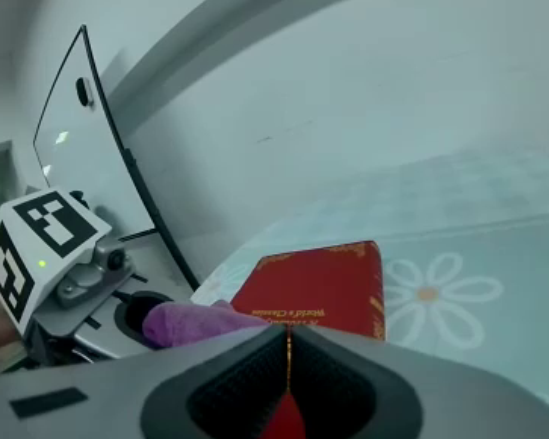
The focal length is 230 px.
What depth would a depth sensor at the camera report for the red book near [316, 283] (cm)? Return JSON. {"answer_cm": 25}
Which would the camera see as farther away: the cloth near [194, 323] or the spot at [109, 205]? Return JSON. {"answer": "spot at [109, 205]"}
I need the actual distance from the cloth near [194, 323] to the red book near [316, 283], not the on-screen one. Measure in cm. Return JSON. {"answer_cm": 15}
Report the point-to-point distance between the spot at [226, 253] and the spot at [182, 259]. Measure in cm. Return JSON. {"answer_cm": 36}
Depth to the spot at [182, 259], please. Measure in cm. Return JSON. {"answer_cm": 87}
